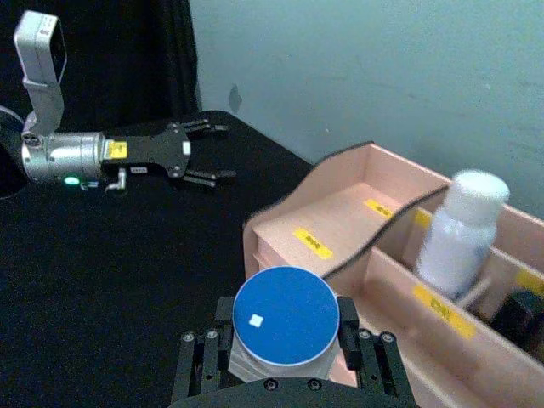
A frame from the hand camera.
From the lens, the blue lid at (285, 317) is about 14.6 cm away.
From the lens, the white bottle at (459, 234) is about 23.7 cm away.
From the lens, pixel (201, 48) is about 90.1 cm away.
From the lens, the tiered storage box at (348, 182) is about 42.1 cm away.
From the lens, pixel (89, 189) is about 56.9 cm away.
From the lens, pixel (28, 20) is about 26.1 cm away.
